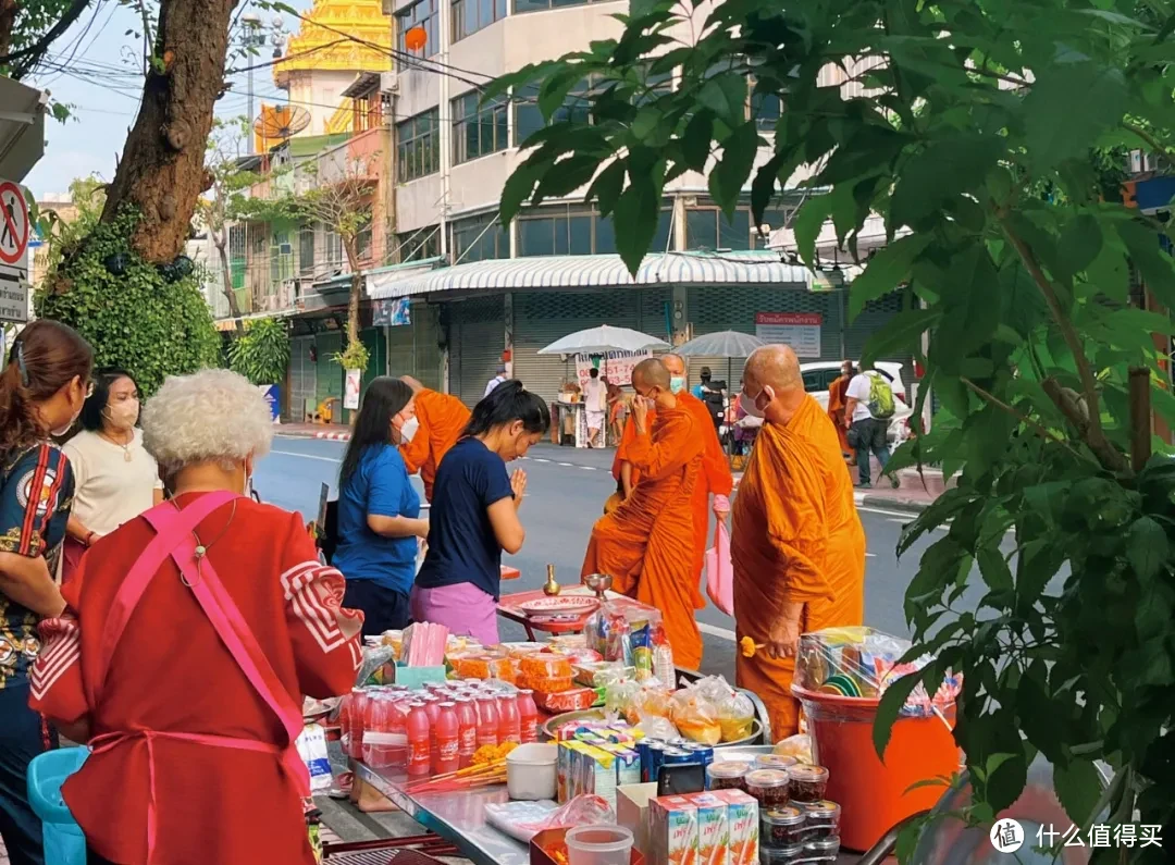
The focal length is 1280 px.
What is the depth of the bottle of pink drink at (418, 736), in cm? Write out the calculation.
Opposite edges: (417, 703), (419, 777)
True span ≈ 21.6 cm
Span in the image = √((419 − 417)² + (777 − 703)²) = 74 px
Distance from the camera = focal length × true span ÷ span in the image = 1280 × 21.6 ÷ 74 = 373.6 cm
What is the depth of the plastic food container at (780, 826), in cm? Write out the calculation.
Opposite edges: (760, 826), (804, 826)
True span ≈ 10.4 cm
Span in the image = 804 − 760 = 44 px
Distance from the camera = focal length × true span ÷ span in the image = 1280 × 10.4 ÷ 44 = 302.5 cm
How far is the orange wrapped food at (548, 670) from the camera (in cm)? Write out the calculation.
Opposite edges: (518, 672), (573, 672)
True span ≈ 18.2 cm
Span in the image = 573 − 518 = 55 px
Distance from the camera = focal length × true span ÷ span in the image = 1280 × 18.2 ÷ 55 = 423.6 cm
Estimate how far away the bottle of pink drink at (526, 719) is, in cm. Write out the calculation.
Opposite edges: (526, 689), (531, 741)
True span ≈ 16.2 cm
Span in the image = √((531 − 526)² + (741 − 689)²) = 52 px
Distance from the camera = focal length × true span ÷ span in the image = 1280 × 16.2 ÷ 52 = 398.8 cm
